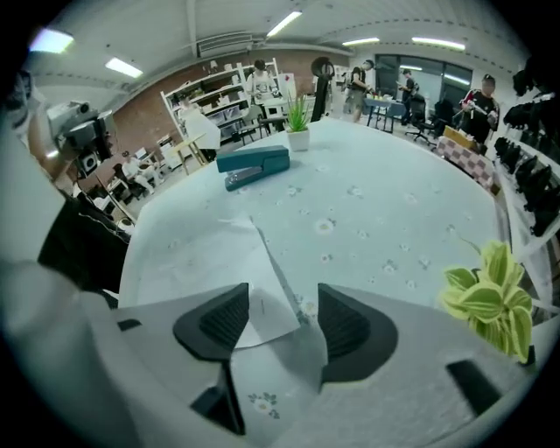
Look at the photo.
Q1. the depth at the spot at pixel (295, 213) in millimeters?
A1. 172 millimeters

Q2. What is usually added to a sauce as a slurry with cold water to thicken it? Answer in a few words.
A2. Cornstarch (cornflour)

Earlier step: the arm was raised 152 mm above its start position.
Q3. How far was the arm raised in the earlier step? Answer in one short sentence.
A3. The arm was raised 152 mm.

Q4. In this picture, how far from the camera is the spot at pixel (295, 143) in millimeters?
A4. 272 millimeters

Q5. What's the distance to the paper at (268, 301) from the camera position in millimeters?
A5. 109 millimeters

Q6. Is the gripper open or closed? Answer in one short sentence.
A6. The gripper is open.

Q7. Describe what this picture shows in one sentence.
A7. A wide-angle view past a gripper shows a pale, flower-patterned table with paper, a teal stapler and green plants on it, in a busy room with people and shelves in the background.

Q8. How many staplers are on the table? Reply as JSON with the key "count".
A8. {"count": 1}

